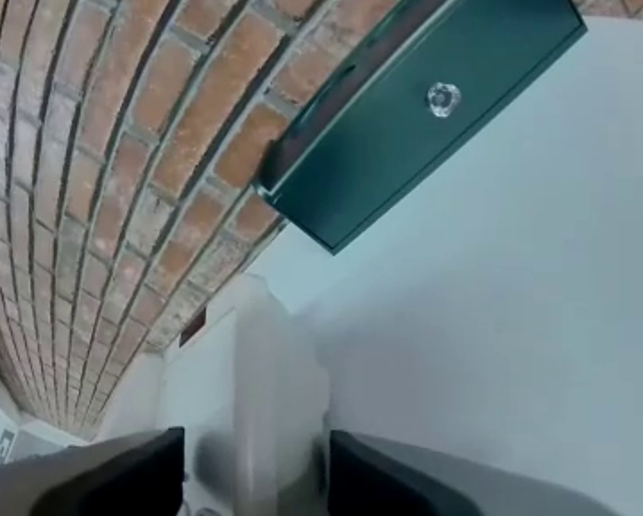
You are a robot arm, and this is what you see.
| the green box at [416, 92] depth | 5.9 inches |
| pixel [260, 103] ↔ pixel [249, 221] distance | 5.7 inches |
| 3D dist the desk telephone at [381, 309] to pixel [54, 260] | Not in this picture |
